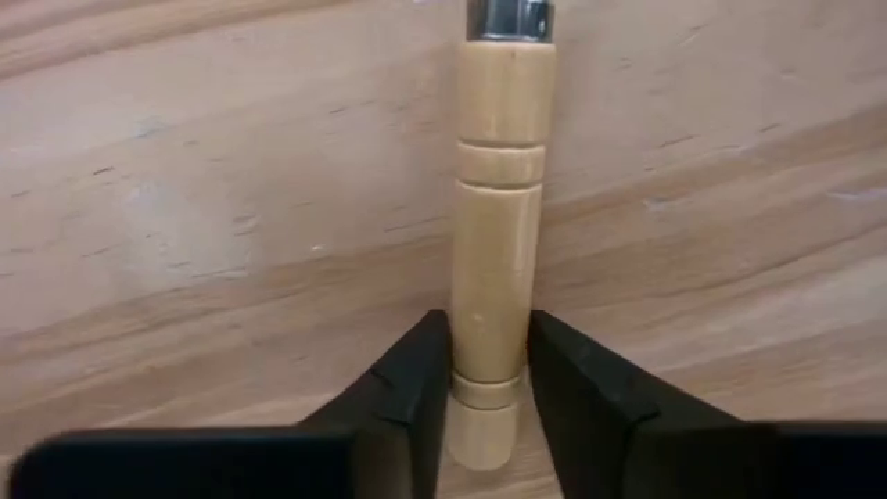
Operator: How long is the wooden handle please? No need to be exact. Answer in a sentence.
Robot: It's about 9 cm long.
